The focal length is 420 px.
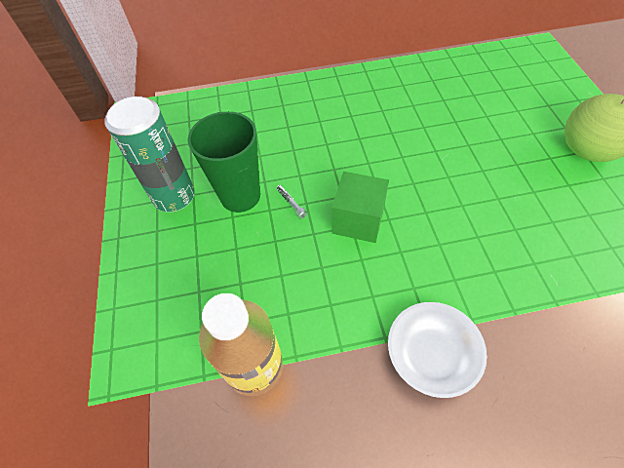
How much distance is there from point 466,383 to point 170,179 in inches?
14.22

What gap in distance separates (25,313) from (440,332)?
3.886ft

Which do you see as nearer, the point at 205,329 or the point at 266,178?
the point at 205,329

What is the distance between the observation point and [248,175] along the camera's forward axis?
448 millimetres

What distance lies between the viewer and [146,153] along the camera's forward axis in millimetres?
419

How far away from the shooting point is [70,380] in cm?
104.9

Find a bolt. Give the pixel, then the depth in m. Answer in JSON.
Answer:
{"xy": [292, 203], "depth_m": 0.494}

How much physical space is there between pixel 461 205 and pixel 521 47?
1.097 feet

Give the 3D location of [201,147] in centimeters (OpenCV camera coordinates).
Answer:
(-12.0, -9.4, 45.4)

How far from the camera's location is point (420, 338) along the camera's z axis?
1.334ft

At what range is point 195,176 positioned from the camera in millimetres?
535

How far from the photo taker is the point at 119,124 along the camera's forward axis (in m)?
0.397

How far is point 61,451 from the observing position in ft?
3.159

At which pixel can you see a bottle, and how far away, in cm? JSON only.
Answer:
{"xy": [241, 344], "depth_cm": 30.1}

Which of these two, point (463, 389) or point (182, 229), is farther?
point (182, 229)

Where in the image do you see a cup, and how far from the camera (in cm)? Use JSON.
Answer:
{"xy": [232, 171], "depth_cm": 42.8}

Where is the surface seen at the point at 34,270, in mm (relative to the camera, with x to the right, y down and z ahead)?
(-812, 107, 1225)

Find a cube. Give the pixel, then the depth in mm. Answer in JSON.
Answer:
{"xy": [359, 207], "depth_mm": 436}

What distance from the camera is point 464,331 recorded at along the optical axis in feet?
1.311

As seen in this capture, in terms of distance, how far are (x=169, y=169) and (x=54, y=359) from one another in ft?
2.961

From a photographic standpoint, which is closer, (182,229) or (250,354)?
(250,354)
